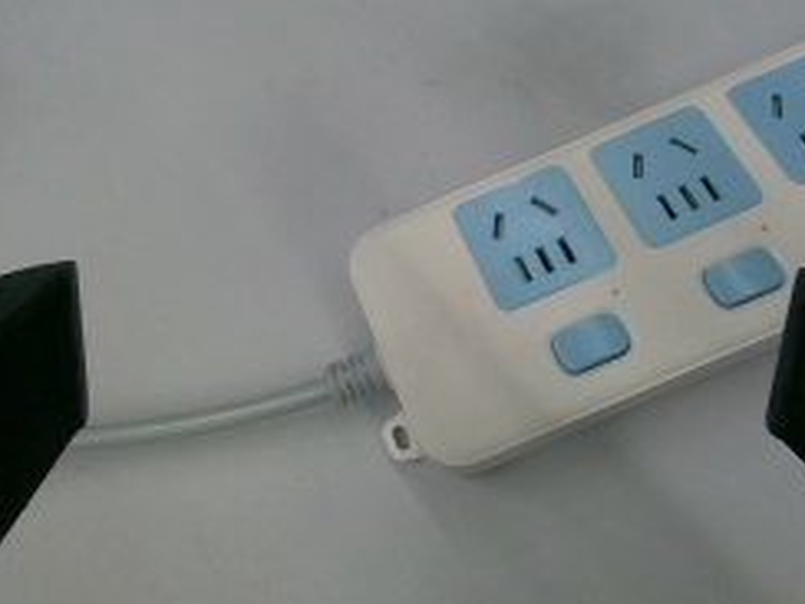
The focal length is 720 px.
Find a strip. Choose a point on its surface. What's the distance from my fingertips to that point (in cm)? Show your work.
Where the fingertips would meet: at (408, 272), depth: about 11.2 cm
Strip: at (694, 239), depth: about 18.6 cm
Forward = object depth - fingertip depth = 18.6 - 11.2 = 7.4 cm
Right of the fingertips: about 8.0 cm
Down from the fingertips: about -0.4 cm
Total distance = sqrt(forward^2 + right^2 + down^2) = sqrt(7.4^2 + 8.0^2 + (-0.4)^2) = 10.9 cm
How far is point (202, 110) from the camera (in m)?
0.271
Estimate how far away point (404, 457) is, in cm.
20.1
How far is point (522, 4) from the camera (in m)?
0.261
